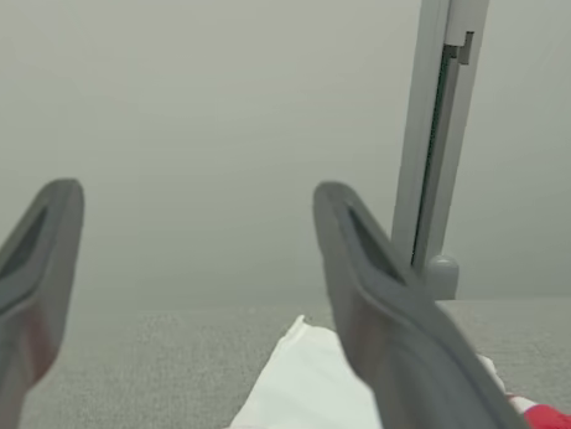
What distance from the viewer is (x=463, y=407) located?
0.070 metres

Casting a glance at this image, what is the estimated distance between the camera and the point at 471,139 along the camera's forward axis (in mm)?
696

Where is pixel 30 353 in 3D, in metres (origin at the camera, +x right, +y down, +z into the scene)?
(-0.033, 0.018, 0.078)

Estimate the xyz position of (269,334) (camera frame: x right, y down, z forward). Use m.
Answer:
(-0.012, 0.077, 0.403)

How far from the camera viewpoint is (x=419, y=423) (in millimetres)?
71

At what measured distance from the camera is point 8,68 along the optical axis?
0.577 metres

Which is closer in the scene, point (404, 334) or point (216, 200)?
point (404, 334)

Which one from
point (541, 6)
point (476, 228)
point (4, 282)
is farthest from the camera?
point (476, 228)

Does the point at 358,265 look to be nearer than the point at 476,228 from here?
Yes

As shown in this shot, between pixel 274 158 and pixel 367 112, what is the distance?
0.363 ft

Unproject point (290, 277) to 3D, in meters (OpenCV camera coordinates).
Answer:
(0.004, 0.074, 0.735)

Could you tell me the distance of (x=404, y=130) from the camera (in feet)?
2.212

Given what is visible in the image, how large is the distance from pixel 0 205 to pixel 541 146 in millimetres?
608

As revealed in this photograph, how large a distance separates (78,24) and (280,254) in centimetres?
34.2

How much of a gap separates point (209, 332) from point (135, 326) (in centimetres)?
5.0

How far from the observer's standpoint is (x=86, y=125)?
616 millimetres

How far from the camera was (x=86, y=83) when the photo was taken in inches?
23.44

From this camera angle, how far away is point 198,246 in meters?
0.699

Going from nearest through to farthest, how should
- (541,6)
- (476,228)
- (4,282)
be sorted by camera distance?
(4,282) < (541,6) < (476,228)

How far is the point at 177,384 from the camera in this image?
34.9 centimetres

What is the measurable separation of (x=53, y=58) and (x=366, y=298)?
578 millimetres

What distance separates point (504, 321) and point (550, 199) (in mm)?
361

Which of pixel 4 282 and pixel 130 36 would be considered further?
pixel 130 36
